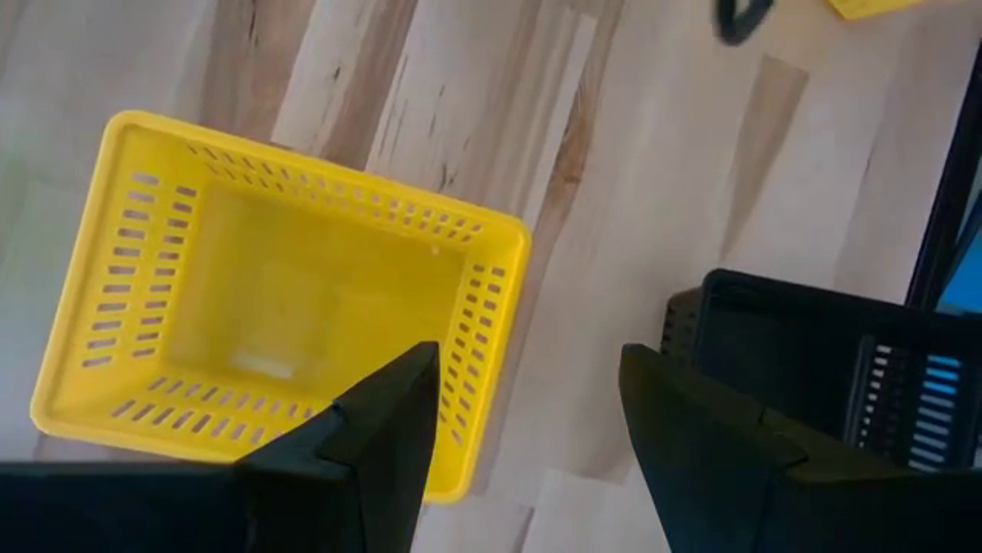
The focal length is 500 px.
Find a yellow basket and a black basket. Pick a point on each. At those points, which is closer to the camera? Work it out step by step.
Yellow basket: at (267, 269), depth ≈ 22.9 cm
Black basket: at (861, 363), depth ≈ 28.2 cm
Compare the depths: 22.9 < 28.2
Answer: yellow basket
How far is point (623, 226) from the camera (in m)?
0.260
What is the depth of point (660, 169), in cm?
26.3
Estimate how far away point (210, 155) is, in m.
0.190
